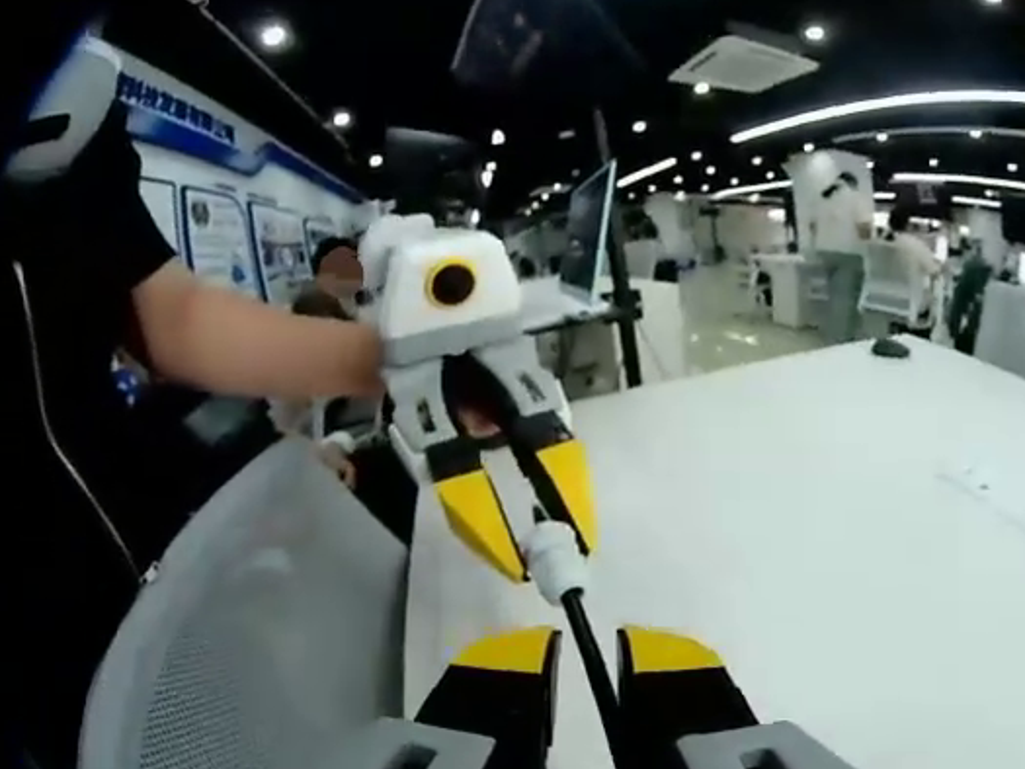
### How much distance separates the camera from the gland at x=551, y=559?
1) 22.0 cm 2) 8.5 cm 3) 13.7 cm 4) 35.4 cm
3)

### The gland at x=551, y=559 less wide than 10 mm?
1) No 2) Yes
1)

